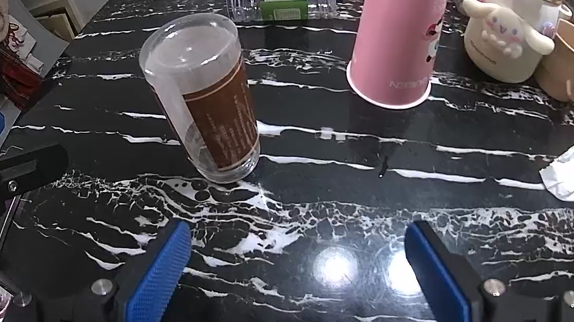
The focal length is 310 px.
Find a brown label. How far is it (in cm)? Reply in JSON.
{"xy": [221, 110], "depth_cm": 17.7}
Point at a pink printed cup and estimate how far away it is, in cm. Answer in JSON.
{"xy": [389, 69], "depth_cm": 25.5}
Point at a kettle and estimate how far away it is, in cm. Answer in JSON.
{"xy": [513, 12], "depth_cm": 22.5}
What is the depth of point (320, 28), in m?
0.36
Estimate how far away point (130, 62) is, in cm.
34.7
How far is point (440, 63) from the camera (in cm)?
32.4
